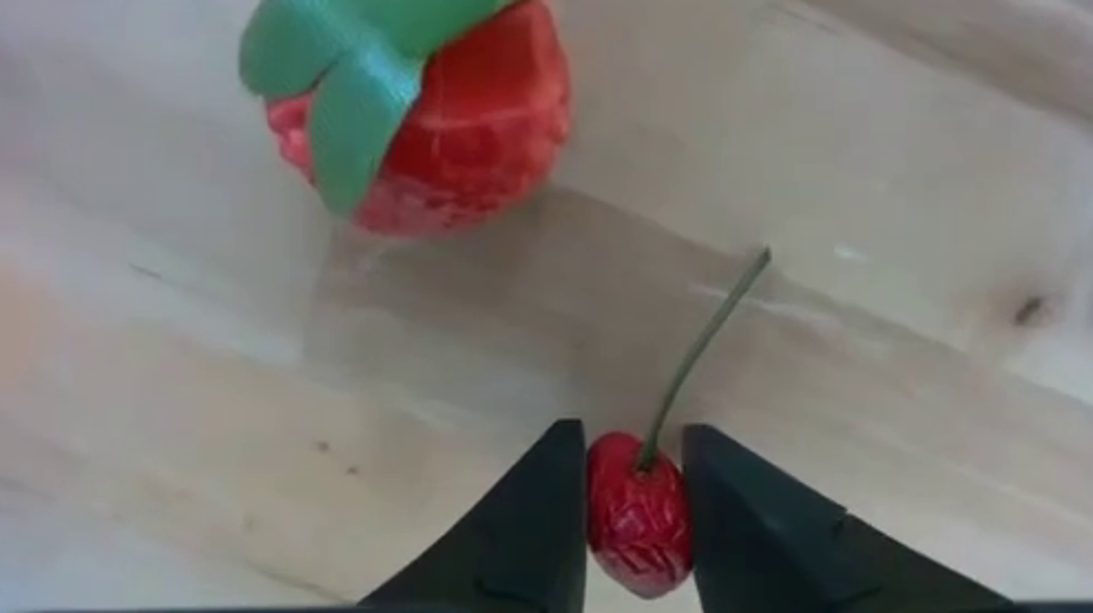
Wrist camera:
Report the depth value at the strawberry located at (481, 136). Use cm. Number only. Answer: 6.8
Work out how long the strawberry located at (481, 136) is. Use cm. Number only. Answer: 2.5
